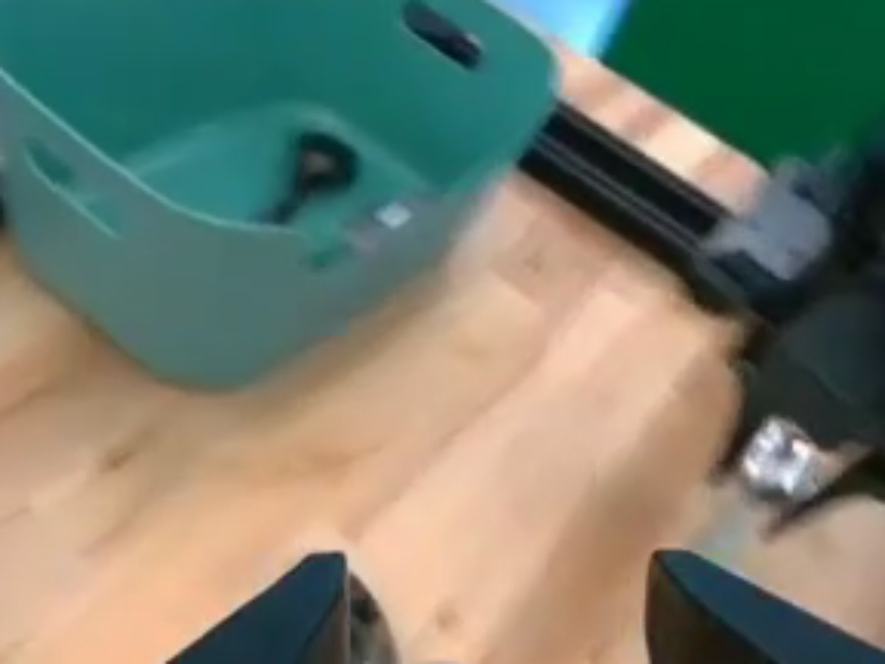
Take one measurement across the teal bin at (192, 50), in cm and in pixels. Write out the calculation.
Real size ≈ 28.3 cm
Edge pixels: (7, 208), (551, 89)
Apparent size = √((551 - 7)² + (208 - 89)²) = 557 px
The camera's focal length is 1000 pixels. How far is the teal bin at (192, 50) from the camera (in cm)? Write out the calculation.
Distance from the camera = focal length × real size / apparent size = 1000 × 28.3 / 557 = 50.8 cm
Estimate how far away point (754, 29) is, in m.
1.70
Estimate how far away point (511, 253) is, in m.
0.61
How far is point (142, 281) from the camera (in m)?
0.41
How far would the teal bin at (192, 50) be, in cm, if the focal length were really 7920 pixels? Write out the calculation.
Distance from the camera = focal length × real size / apparent size = 7920 × 28.3 / 557 = 402.4 cm
